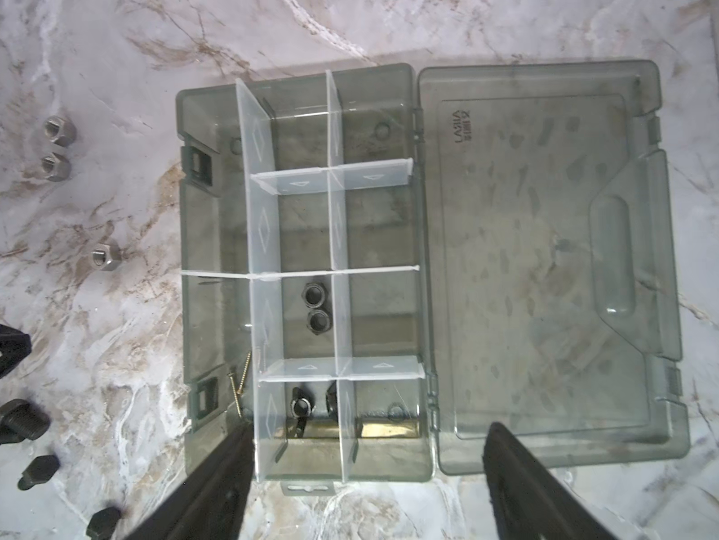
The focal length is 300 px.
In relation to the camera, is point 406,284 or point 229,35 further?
point 229,35

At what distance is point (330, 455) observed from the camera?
0.928 ft

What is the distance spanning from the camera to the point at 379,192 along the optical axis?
0.916ft

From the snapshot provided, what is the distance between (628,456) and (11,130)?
66.6cm

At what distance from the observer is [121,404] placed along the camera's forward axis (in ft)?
1.021

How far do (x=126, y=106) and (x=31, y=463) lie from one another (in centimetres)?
34.0

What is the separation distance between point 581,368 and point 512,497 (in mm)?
233

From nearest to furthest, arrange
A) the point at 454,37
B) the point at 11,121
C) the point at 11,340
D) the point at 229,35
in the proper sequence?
the point at 11,340, the point at 454,37, the point at 229,35, the point at 11,121

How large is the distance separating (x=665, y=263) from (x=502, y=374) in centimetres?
16.1

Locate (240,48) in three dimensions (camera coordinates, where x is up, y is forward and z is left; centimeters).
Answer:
(20.4, 30.3, 11.7)

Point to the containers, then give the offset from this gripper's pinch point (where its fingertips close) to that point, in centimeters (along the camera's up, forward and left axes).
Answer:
[205, 224], offset (8.9, 18.9, 14.2)

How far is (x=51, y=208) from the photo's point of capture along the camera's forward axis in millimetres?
327

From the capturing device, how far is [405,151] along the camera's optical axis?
27.6 cm

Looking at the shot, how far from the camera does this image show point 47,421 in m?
0.322

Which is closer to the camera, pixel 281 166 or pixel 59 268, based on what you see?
pixel 281 166

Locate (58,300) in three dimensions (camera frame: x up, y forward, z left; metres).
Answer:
(-0.029, 0.323, 0.309)

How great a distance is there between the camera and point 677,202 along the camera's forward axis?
245mm

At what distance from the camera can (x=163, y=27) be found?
0.315 m
